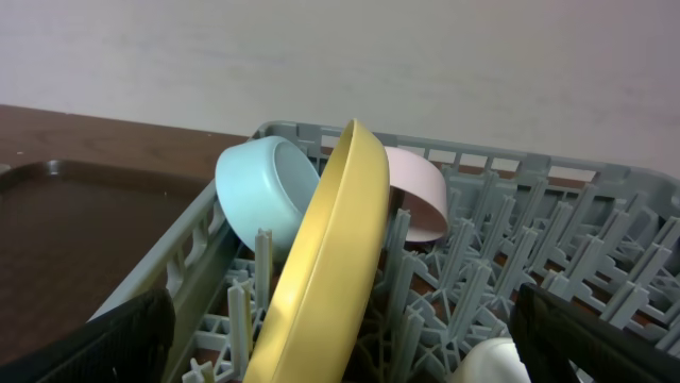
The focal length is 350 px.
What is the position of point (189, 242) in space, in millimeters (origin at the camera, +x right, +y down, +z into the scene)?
(-117, 41, 273)

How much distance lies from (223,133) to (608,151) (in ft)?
2.191

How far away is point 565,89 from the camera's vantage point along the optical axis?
537 millimetres

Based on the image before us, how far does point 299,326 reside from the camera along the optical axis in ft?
0.345

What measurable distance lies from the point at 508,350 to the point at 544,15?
51.2 cm

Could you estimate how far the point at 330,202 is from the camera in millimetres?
255

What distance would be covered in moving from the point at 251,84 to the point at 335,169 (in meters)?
0.408

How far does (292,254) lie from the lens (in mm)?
274

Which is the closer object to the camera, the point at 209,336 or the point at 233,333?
the point at 233,333

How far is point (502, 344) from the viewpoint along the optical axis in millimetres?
169

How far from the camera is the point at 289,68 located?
1.846ft

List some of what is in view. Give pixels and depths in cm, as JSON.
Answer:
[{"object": "plate", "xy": [330, 245], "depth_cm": 11.5}]

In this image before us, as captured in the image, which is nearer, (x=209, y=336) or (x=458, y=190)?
(x=209, y=336)

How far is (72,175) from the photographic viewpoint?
45.5cm

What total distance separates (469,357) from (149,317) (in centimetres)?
14.7

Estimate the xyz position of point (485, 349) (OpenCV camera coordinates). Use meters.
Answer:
(0.072, 0.077, 0.166)

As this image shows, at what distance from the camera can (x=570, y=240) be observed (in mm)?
411

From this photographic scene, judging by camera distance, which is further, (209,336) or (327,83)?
(327,83)
